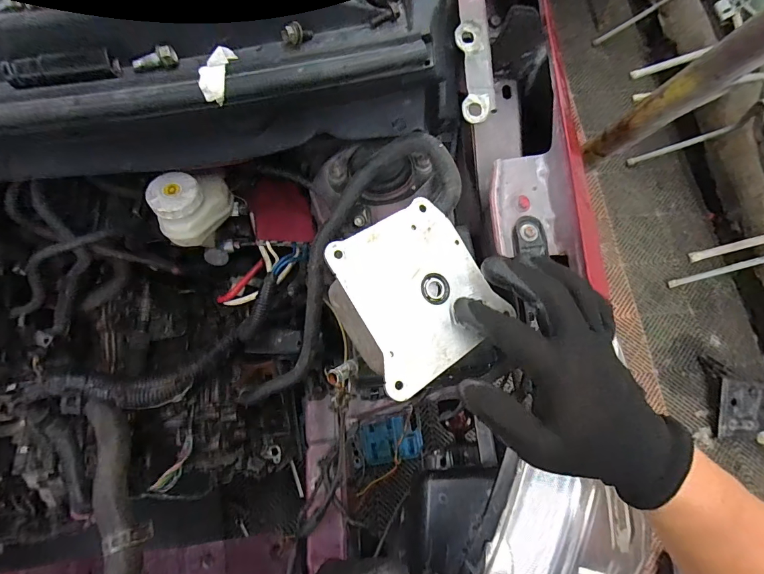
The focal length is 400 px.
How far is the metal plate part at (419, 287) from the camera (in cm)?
30.6
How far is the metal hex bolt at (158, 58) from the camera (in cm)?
32.6
